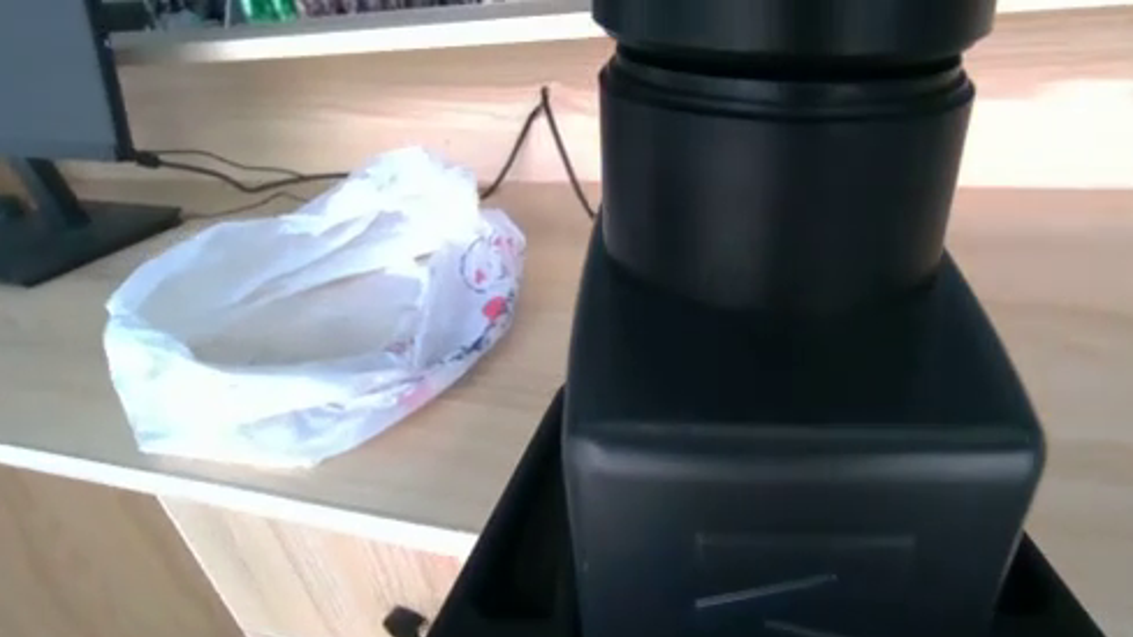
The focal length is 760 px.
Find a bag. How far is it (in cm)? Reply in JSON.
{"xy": [302, 323], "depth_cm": 58.9}
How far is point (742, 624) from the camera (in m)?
0.067
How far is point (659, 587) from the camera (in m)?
0.065
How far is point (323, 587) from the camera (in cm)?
46.4
